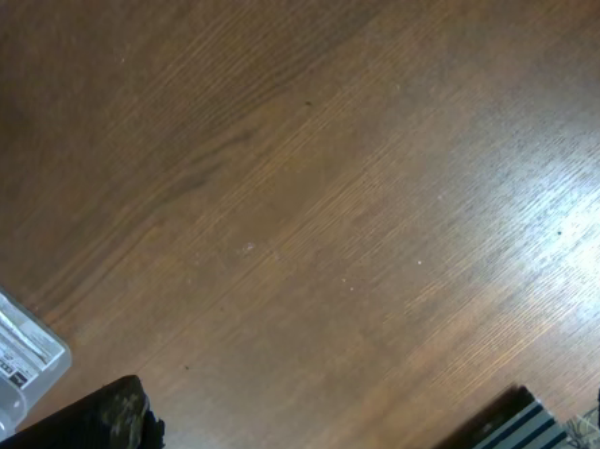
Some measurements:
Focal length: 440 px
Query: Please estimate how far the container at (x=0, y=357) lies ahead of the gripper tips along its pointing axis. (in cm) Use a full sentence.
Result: Ignoring sideways offset, the container at (x=0, y=357) is ahead of the fingertips along the gripper's pointing direction by 15.8 centimetres.
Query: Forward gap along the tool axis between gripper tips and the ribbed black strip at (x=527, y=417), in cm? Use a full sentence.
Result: The forward offset of the ribbed black strip at (x=527, y=417) from the gripper's fingertips along the gripper's pointing direction is 22.0 centimetres.
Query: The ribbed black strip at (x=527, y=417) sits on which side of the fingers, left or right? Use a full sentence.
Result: To line up with the ribbed black strip at (x=527, y=417), the gripper must shift right.
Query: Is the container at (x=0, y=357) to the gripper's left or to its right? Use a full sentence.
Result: Relative to my fingers, the container at (x=0, y=357) is on my left.
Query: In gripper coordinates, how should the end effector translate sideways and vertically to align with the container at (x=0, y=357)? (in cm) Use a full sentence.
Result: The gripper should go 24.0 centimetres to the left and 12.0 centimetres down.
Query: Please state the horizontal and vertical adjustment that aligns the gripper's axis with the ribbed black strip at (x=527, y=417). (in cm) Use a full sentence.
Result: It's 15.2 centimetres to the right and 23.6 centimetres down in the gripper's frame.
